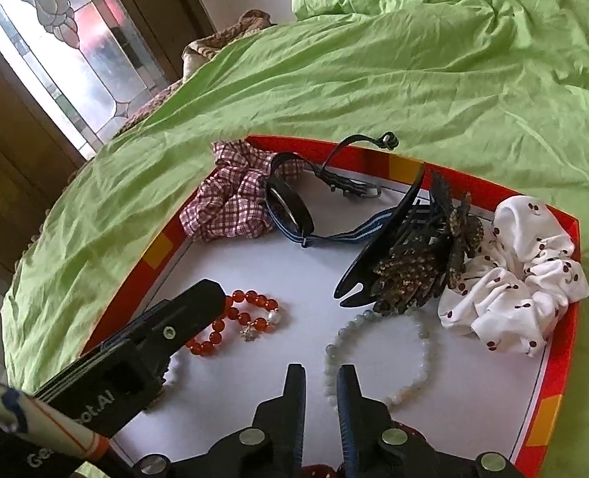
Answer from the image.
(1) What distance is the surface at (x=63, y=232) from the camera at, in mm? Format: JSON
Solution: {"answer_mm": 337}
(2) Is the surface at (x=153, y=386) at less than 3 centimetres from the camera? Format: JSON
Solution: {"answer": false}
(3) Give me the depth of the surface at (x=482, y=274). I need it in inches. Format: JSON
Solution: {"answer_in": 5.4}
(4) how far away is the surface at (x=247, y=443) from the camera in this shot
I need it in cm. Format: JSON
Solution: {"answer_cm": 6.8}
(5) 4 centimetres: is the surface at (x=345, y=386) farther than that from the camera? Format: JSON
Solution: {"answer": true}
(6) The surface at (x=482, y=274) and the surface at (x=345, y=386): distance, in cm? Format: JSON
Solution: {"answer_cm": 9.1}
